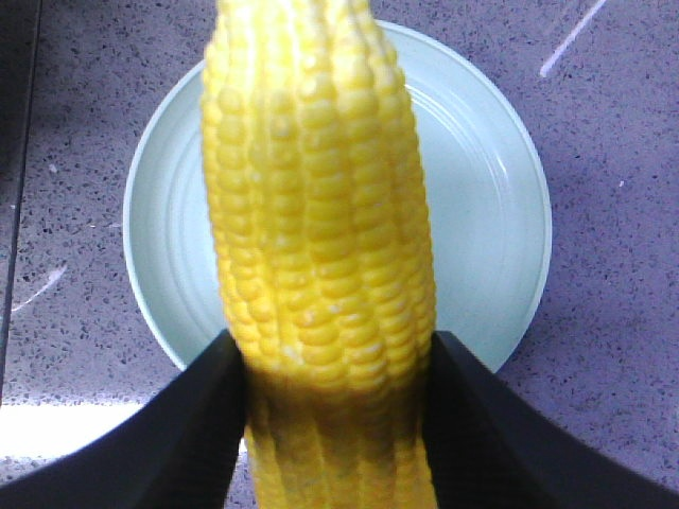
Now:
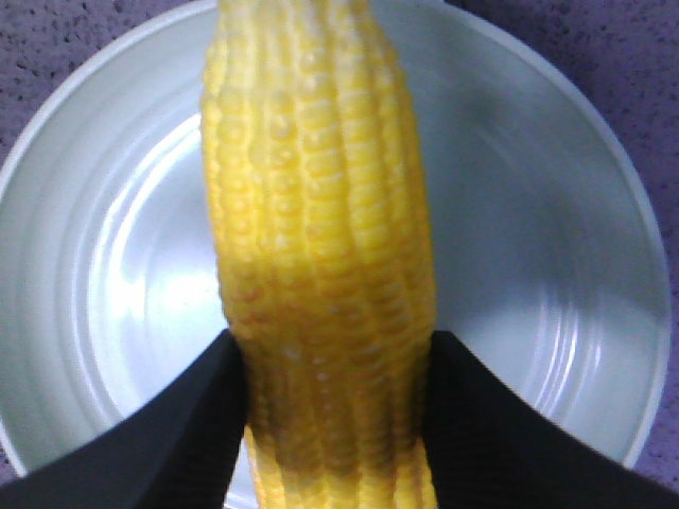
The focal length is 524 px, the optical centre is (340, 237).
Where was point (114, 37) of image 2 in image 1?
hidden
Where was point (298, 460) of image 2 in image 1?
moved
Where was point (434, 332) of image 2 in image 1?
on the gripper
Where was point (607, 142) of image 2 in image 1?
[517, 123]
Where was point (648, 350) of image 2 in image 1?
[542, 247]
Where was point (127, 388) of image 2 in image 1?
[204, 244]
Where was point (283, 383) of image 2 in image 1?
moved
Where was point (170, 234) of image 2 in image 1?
hidden
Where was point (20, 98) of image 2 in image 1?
[182, 61]
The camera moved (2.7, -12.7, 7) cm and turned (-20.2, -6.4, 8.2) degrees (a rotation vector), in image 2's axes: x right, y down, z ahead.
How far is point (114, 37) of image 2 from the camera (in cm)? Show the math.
Same point in image 1: hidden, so can't triangulate
Depth: about 16.0 cm
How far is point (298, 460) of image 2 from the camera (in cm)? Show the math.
Same point in image 1: it moved, so can't triangulate
Depth: about 10.4 cm
